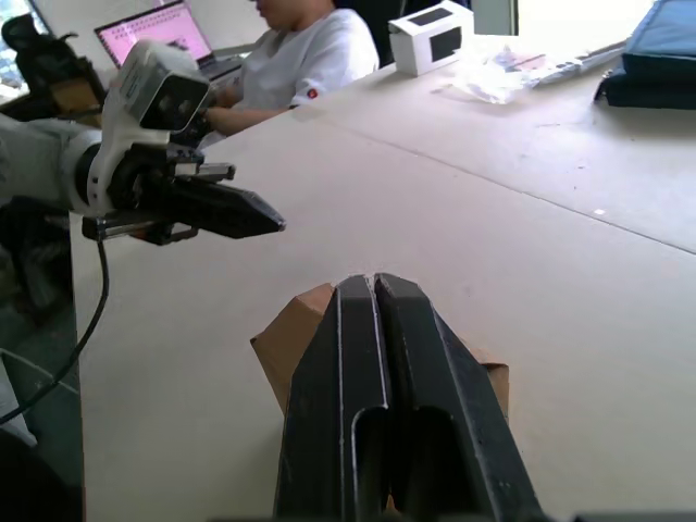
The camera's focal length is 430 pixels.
**Kindly provide the distance between the point at x=673, y=295 and the point at x=514, y=393. I need it in millimeters.**
108 millimeters

**how far the point at x=112, y=187 from the point at x=7, y=173
I need it in millimeters.**
94 millimeters

**how far away is the point at x=89, y=451 from the camera in this shot
I need it in millimeters.**
283 millimeters

**What's the z-distance of the point at x=378, y=370 from the camera? I need it in millimeters.**
65 millimeters

**Which of these is closer to the viewer: the point at x=514, y=393 or the point at x=573, y=201?**
the point at x=514, y=393

